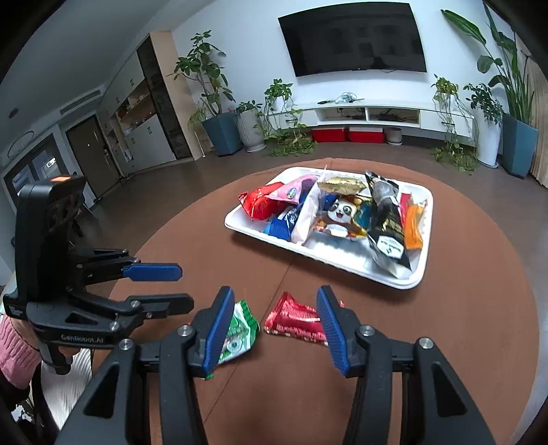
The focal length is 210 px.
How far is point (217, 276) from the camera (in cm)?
27.0
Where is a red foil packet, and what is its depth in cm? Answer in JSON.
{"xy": [291, 319], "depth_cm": 18.2}
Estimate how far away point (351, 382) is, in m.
0.136
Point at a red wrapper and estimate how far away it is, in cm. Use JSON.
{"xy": [257, 206], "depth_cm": 28.7}
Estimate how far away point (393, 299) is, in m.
0.182
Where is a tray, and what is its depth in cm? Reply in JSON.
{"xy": [351, 255], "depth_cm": 23.6}
